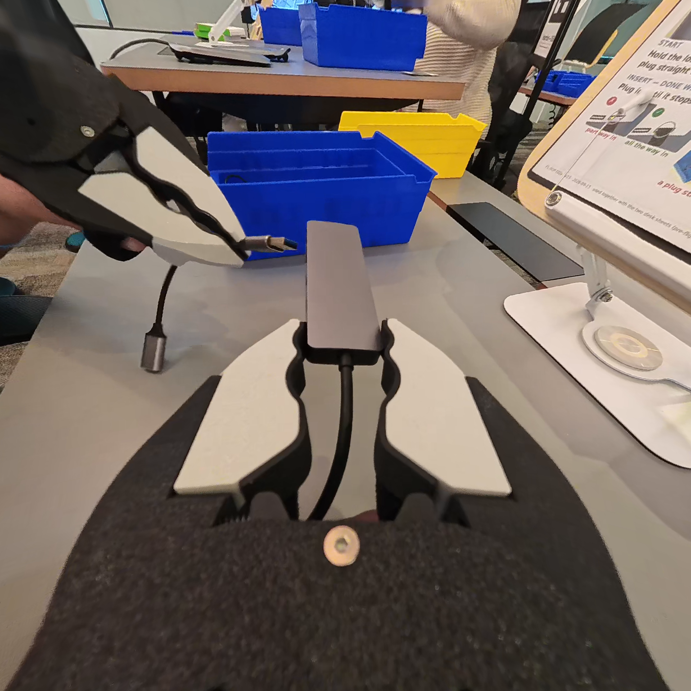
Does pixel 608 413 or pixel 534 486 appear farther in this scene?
pixel 608 413

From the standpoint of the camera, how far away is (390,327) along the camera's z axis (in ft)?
0.385

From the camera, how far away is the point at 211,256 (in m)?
0.199

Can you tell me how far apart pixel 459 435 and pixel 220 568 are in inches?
2.27

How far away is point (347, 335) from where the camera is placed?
0.122 metres

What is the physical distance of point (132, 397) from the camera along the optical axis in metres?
0.249

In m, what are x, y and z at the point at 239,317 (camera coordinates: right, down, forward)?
(-0.118, -0.031, 0.323)

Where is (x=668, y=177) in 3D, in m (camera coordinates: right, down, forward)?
(0.234, -0.121, 0.210)

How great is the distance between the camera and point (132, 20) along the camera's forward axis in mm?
3286

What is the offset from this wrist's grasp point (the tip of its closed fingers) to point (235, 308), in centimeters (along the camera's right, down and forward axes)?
(-12.5, -3.2, 18.8)

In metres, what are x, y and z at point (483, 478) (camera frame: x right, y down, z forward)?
(0.030, 0.029, 0.064)

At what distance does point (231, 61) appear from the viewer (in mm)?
646

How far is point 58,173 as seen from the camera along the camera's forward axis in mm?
158

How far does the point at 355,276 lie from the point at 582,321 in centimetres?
34.5

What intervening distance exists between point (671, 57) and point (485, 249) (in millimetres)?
248

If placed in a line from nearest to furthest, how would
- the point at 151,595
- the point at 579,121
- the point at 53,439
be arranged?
the point at 151,595, the point at 53,439, the point at 579,121

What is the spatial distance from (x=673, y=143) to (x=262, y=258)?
1.323 feet

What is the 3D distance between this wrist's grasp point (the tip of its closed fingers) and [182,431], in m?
0.087

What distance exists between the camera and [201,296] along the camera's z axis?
34.2cm

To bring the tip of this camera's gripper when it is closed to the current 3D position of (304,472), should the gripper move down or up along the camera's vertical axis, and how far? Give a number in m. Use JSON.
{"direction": "down", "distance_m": 0.043}

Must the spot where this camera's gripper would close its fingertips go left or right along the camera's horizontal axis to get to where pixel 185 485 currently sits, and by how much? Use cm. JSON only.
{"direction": "left", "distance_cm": 3.4}

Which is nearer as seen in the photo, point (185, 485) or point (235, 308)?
point (185, 485)

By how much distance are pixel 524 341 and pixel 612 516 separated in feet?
0.568

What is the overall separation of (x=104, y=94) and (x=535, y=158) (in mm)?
356

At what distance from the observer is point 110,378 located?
0.260 metres

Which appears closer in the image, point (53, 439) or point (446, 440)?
point (446, 440)

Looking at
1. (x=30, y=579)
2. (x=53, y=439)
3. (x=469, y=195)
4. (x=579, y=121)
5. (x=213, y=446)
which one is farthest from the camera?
(x=469, y=195)
